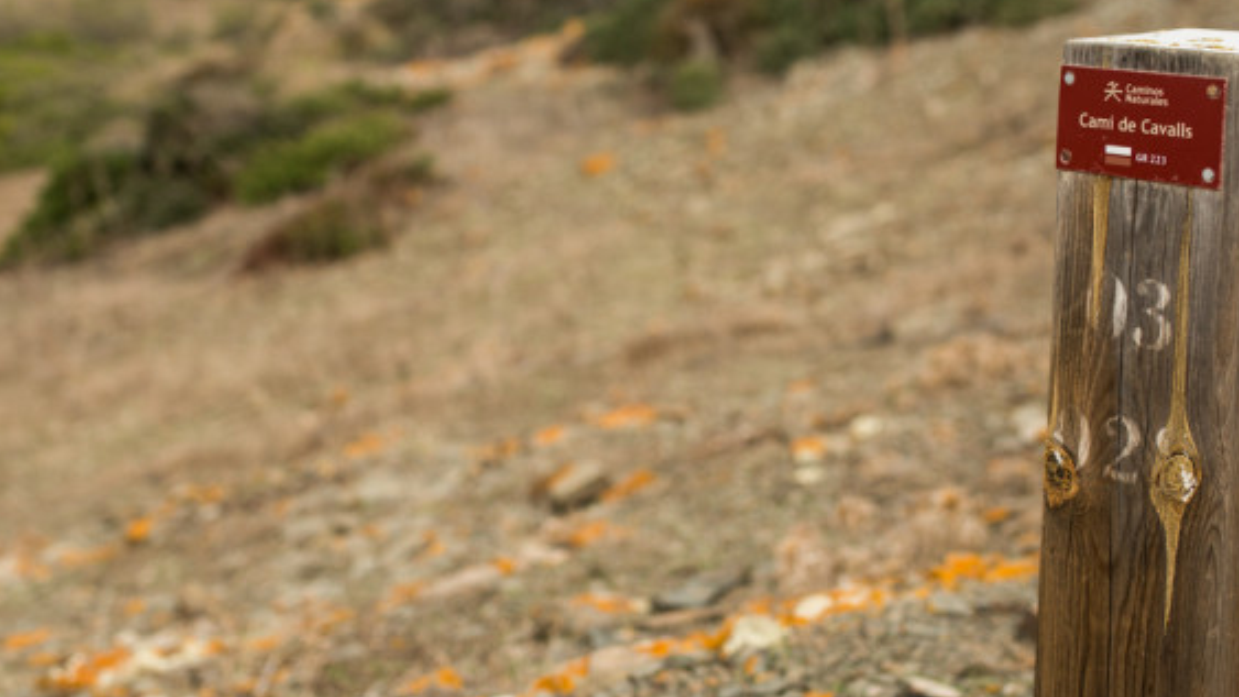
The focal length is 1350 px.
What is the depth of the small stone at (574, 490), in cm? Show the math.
Opposite edges: (536, 499), (609, 472)
Actual size ≈ 34.0 cm
Size in the image = √((609 - 536)² + (499 - 472)²) = 78 px
Depth = focal length · actual size / size in the image = 1350 · 34.0 / 78 = 588.5 cm
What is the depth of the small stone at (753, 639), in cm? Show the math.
Opposite edges: (719, 650), (786, 629)
Actual size ≈ 21.2 cm
Size in the image = √((786 - 719)² + (650 - 629)²) = 70 px
Depth = focal length · actual size / size in the image = 1350 · 21.2 / 70 = 408.9 cm
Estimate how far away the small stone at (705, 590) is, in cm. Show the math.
Opposite edges: (651, 598), (747, 580)
Actual size ≈ 33.9 cm
Size in the image = √((747 - 651)² + (598 - 580)²) = 98 px
Depth = focal length · actual size / size in the image = 1350 · 33.9 / 98 = 467.0 cm
